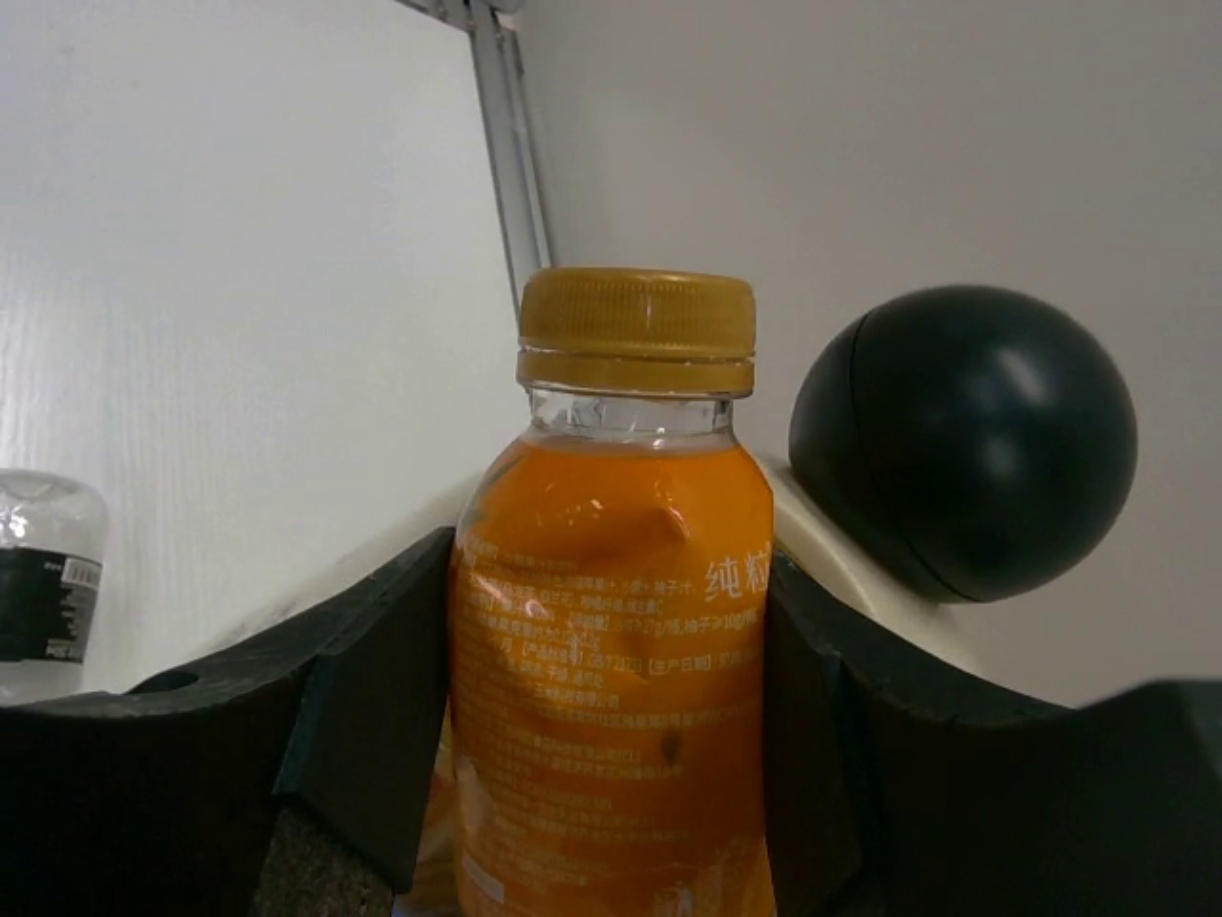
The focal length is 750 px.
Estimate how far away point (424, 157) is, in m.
0.577
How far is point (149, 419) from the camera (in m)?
0.390
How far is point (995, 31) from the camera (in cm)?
35.7
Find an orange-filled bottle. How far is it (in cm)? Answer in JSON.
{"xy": [613, 553], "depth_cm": 10.6}
